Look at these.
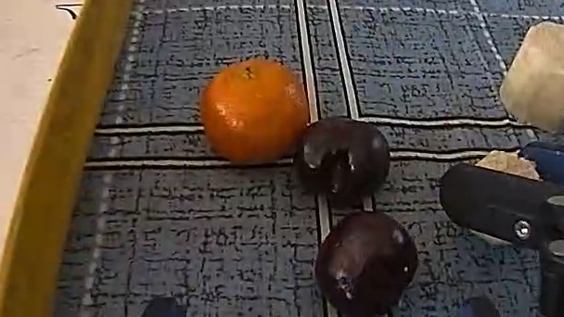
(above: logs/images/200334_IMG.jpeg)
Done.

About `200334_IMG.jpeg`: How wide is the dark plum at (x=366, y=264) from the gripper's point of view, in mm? 26 mm
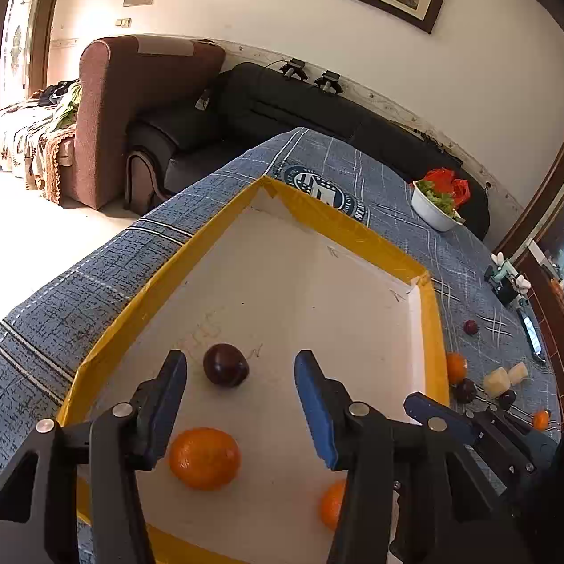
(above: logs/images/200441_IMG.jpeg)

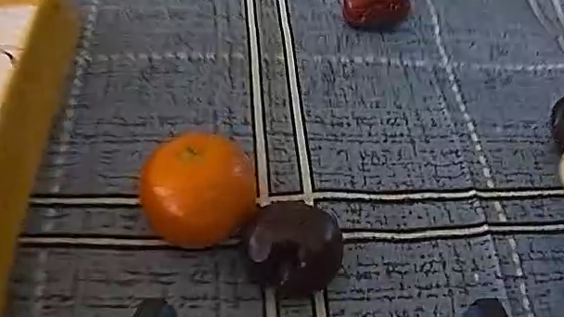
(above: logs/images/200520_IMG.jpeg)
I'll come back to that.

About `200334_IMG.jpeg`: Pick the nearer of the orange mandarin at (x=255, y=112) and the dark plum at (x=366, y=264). The dark plum
